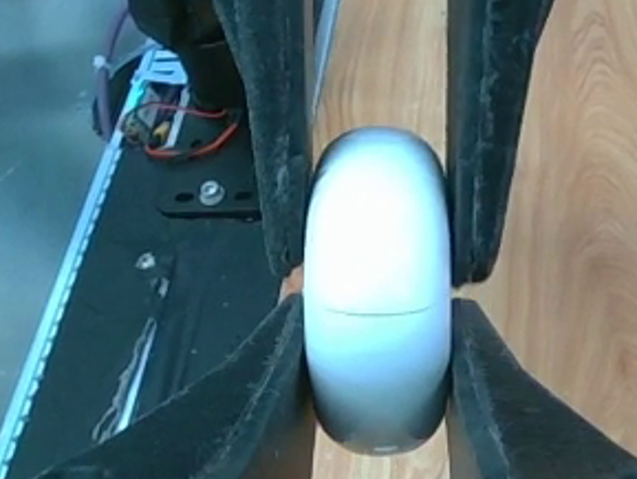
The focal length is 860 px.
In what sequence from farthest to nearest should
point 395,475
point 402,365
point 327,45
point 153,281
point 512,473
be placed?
point 327,45 > point 153,281 > point 395,475 > point 402,365 > point 512,473

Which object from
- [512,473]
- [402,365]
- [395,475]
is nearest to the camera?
[512,473]

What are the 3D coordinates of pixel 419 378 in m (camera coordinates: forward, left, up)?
(0.113, -0.014, -0.018)

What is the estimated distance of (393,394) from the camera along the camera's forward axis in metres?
0.113

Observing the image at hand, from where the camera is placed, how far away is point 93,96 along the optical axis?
1.891ft

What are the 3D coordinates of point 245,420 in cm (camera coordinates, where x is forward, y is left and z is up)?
(9.4, 0.7, -1.9)

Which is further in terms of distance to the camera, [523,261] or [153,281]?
[153,281]

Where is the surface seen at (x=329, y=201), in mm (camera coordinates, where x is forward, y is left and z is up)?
(118, -2, 5)

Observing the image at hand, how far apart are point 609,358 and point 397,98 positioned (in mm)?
208

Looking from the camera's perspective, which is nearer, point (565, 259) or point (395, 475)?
point (395, 475)

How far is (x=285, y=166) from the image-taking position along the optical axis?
11.8 centimetres

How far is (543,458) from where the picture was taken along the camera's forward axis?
80mm

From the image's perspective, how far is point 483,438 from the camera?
8.7 centimetres

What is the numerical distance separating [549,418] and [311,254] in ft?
0.133

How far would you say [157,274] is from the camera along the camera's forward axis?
476 millimetres

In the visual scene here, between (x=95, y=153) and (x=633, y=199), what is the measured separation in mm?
321

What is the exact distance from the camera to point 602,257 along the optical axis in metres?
0.417

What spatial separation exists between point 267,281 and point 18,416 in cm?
13.8

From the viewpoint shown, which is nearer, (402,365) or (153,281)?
(402,365)

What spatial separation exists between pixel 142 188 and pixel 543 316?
0.245 metres

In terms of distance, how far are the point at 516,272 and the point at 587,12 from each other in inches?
7.70

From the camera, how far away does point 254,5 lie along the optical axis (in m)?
0.111

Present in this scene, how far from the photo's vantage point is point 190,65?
0.488 m
